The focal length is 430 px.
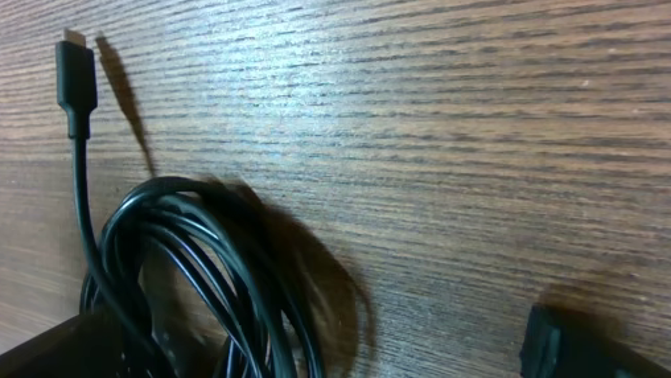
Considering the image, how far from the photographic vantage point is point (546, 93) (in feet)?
0.292

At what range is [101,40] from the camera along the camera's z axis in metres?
0.154

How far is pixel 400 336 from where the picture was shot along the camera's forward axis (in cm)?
11.7

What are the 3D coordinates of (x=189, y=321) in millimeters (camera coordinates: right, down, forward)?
(-54, 49, 159)

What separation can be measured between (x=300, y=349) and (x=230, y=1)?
0.351 feet

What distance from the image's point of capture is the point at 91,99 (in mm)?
149

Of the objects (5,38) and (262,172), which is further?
(5,38)

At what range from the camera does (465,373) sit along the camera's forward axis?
4.33 inches

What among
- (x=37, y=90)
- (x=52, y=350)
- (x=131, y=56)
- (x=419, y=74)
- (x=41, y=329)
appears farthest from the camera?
(x=41, y=329)

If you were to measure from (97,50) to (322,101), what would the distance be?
0.100 m

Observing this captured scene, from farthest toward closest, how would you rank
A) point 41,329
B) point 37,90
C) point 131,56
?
point 41,329, point 37,90, point 131,56

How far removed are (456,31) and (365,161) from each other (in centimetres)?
3.8

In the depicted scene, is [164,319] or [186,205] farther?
[164,319]

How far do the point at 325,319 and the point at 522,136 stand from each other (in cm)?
7.5

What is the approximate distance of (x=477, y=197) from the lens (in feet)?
0.328

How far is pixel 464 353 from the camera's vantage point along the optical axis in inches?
4.30

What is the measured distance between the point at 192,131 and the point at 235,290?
54mm

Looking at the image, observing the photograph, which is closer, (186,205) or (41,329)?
(186,205)

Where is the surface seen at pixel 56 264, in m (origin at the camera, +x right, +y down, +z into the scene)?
(-0.131, 0.035, 0.199)

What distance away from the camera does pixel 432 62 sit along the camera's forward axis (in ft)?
0.324

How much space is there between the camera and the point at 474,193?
10.0 centimetres

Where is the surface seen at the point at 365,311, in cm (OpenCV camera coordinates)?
(0.8, 3.4, 12.1)

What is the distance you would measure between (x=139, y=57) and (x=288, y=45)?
0.206 feet
